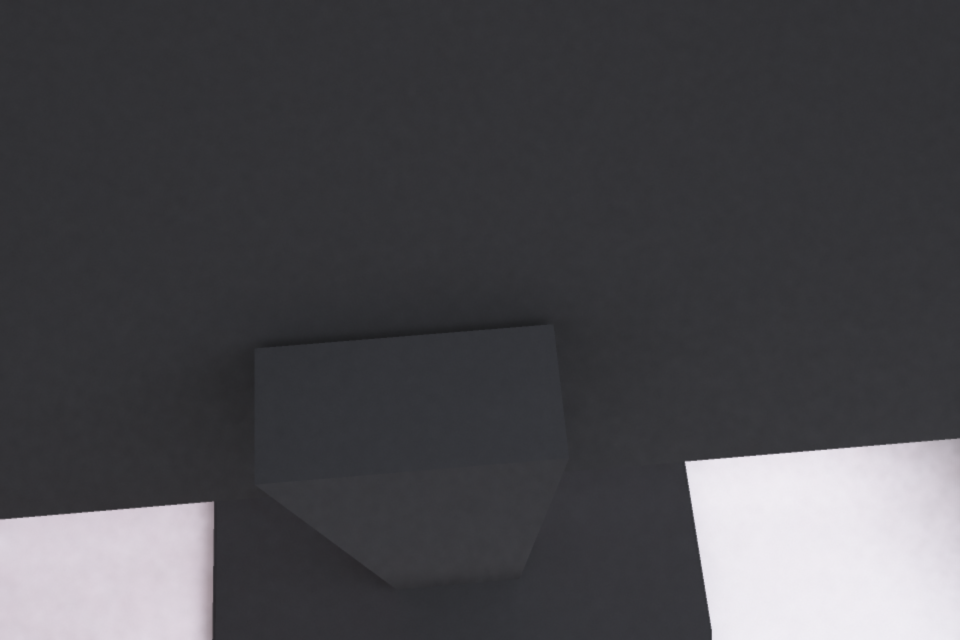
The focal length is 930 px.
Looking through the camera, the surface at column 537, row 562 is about forty-two centimetres away.
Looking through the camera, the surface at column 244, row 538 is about forty-two centimetres away.
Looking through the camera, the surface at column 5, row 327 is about fifteen centimetres away.
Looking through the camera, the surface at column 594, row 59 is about ten centimetres away.
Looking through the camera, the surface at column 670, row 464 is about forty-three centimetres away.
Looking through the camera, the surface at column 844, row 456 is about forty-four centimetres away.
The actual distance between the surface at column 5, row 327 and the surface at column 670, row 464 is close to thirty-three centimetres.
